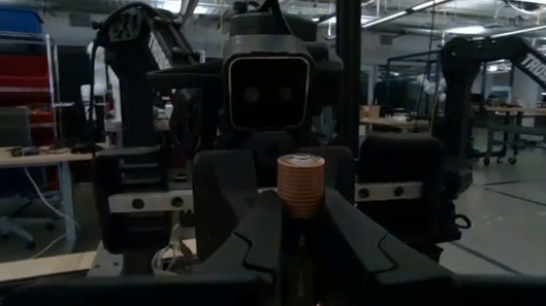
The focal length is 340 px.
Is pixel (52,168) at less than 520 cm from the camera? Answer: yes
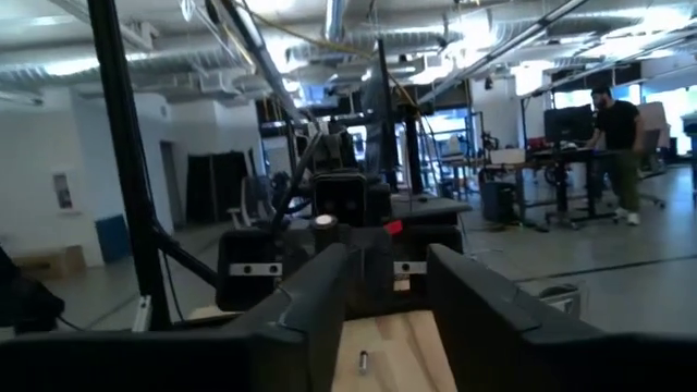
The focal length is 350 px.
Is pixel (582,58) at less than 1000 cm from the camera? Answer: yes
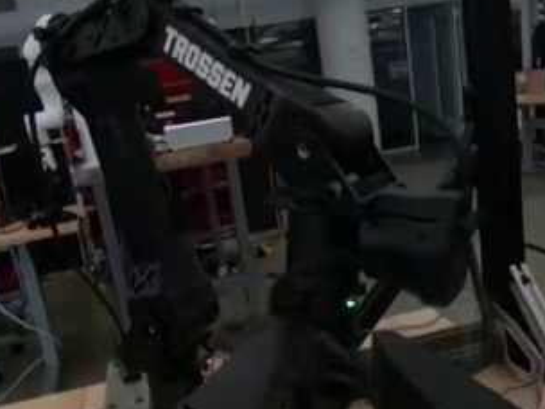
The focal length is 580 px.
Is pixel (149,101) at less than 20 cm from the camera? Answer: no
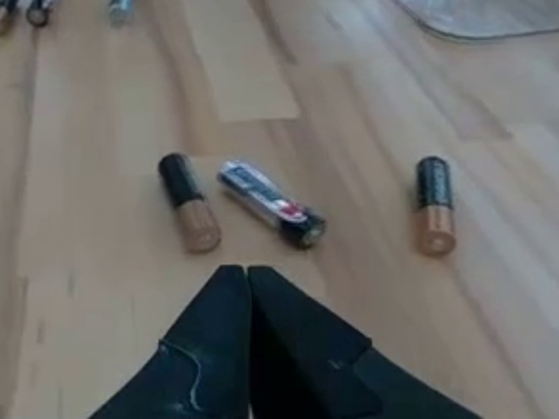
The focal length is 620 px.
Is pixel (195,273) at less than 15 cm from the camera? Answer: no
